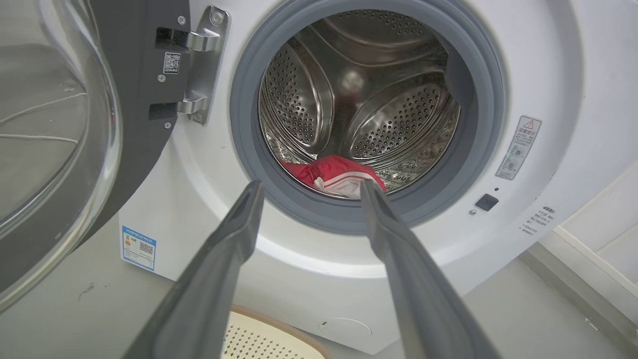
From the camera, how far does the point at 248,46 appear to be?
0.925 feet

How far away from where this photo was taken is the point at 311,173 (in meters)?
0.526

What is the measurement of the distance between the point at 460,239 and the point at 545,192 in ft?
0.418

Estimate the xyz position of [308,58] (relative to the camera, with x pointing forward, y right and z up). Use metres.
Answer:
(0.620, -0.023, 0.290)

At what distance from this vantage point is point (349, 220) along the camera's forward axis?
40.1 cm

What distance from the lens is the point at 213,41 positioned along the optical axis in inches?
10.78

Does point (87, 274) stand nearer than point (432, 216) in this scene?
No

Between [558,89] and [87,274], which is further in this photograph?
[87,274]

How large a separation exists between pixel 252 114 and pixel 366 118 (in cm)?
42.7

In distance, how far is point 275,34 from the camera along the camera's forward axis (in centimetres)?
27.2

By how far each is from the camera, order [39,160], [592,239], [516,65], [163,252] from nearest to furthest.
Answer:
[39,160] < [516,65] < [163,252] < [592,239]

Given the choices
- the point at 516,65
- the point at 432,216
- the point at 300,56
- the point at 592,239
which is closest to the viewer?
the point at 516,65

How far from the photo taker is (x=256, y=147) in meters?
0.362

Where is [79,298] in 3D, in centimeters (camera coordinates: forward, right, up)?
(44.7, -45.2, -23.8)

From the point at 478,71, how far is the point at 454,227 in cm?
22.6

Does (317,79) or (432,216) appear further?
(317,79)

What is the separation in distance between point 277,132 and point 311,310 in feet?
1.545

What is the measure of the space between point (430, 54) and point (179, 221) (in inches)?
25.79

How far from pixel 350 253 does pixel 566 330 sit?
1.230m

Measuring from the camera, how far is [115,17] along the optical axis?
0.177 m

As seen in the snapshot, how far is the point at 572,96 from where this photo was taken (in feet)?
0.828

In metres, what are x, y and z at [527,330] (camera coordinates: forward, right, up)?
(0.877, 0.780, -0.584)

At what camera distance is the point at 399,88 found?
0.647 m
